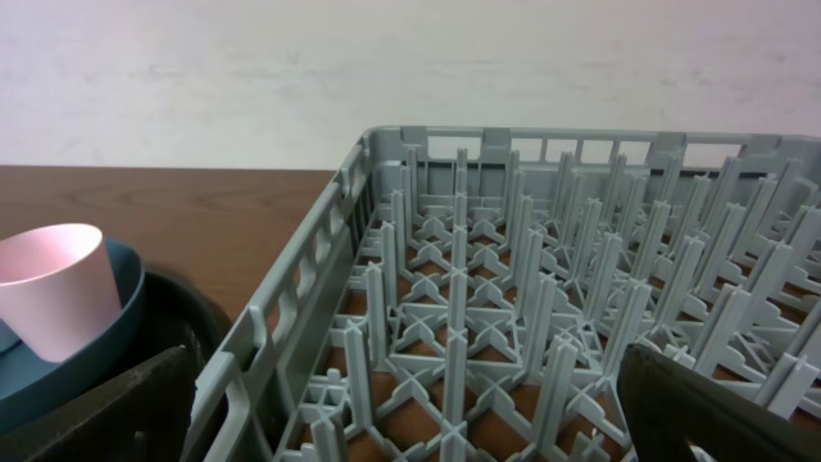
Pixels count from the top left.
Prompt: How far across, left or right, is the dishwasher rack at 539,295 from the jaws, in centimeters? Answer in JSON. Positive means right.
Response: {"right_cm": 8.6}

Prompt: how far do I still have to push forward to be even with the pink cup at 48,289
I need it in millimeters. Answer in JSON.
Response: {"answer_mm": 144}

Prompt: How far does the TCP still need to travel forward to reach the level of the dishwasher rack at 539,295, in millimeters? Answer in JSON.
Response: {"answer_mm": 160}

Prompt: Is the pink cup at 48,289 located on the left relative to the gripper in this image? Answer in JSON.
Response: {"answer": true}

